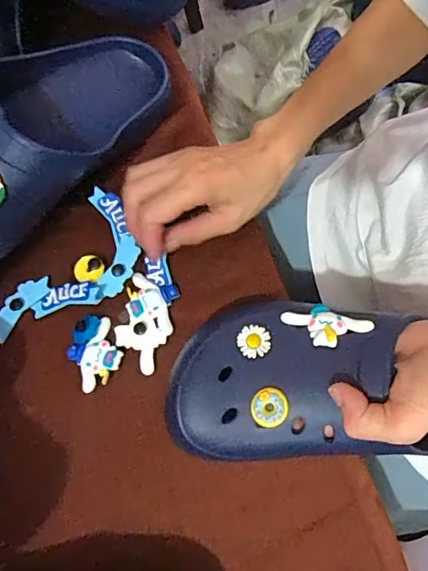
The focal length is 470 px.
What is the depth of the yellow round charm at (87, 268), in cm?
39.7
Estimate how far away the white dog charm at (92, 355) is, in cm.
37.9
